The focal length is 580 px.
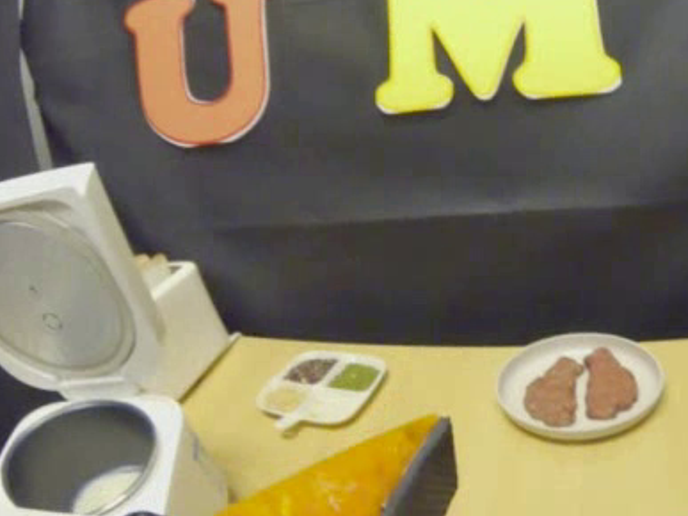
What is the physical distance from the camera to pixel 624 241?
745mm

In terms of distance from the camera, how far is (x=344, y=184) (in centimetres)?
88.9

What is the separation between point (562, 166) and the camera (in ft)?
2.461

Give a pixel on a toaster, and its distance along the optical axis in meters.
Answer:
(178, 315), 0.852 meters

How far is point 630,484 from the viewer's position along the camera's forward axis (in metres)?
0.471

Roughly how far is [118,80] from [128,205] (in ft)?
0.831

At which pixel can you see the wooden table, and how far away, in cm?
[584,493], 48.3 cm

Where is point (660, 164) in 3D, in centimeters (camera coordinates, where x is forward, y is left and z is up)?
(68.7, -43.0, 14.6)

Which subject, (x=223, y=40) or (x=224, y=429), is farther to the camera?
(x=223, y=40)

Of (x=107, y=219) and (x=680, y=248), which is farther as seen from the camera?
(x=680, y=248)

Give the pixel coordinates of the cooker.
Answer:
[95,467]

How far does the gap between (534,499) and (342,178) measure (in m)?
0.589

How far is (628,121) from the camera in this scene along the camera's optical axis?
0.691 meters

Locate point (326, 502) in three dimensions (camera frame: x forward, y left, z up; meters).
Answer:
(0.114, 0.009, -0.058)

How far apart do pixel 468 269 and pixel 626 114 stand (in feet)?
1.157

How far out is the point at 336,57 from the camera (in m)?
0.831

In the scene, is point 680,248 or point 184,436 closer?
point 184,436

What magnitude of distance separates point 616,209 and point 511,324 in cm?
26.6

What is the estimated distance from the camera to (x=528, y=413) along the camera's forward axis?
61.5cm

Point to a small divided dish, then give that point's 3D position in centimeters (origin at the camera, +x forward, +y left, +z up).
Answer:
[320, 383], at (78.8, 4.2, -19.4)

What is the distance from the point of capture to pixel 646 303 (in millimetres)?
764
